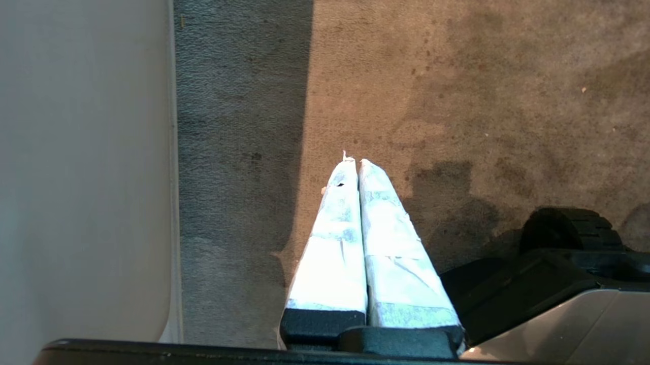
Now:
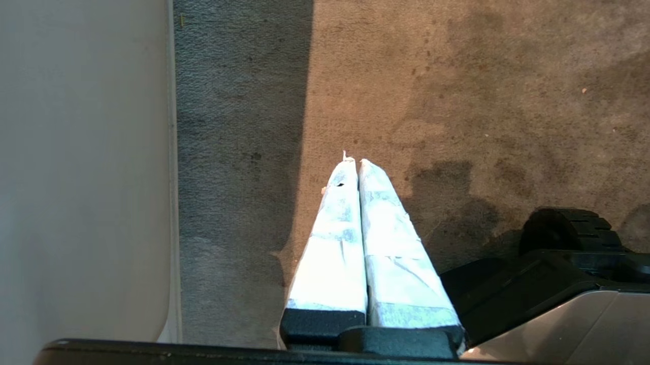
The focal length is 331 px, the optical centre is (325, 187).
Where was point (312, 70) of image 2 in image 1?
[312, 70]
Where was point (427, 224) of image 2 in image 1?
[428, 224]
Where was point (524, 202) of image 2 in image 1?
[524, 201]
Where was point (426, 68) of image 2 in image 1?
[426, 68]
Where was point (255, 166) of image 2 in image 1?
[255, 166]
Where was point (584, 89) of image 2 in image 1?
[583, 88]
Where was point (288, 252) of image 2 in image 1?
[288, 252]
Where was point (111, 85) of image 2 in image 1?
[111, 85]
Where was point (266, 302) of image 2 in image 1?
[267, 302]
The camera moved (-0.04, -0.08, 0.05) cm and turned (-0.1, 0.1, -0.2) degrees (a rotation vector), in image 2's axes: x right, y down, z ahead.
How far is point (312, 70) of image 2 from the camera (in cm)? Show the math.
Match in image 1: (312, 70)
Lens distortion: small
Corrected for the turn = (312, 70) rotated by (0.1, -0.1, 0.2) degrees = (312, 69)
Shift in y = 69 - 70 = -1 px, too small to triangulate
Depth: about 47.6 cm
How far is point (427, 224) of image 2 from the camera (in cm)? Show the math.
Match in image 1: (428, 224)
Lens distortion: small
Corrected for the turn = (428, 224) rotated by (0.1, -0.1, 0.2) degrees = (427, 224)
Shift in x = 427 - 427 = 0 px, too small to triangulate
Depth: about 53.8 cm
